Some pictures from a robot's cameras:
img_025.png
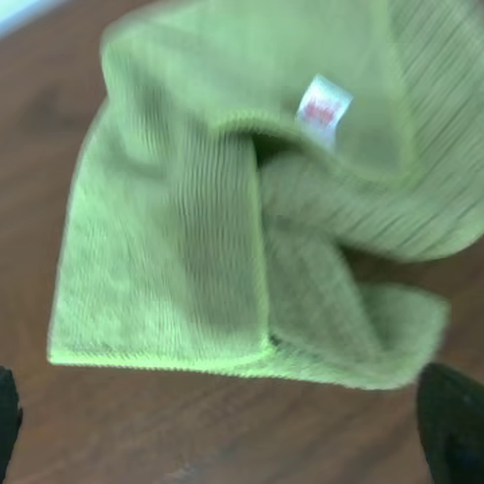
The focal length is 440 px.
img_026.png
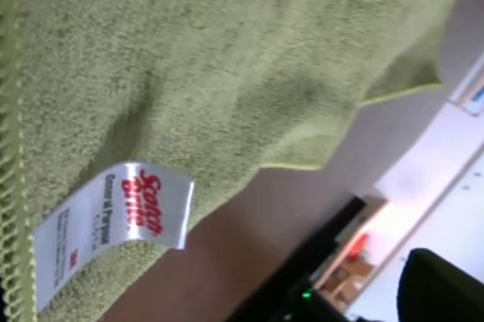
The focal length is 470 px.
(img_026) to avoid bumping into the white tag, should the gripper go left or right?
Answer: right
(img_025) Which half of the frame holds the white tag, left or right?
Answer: right
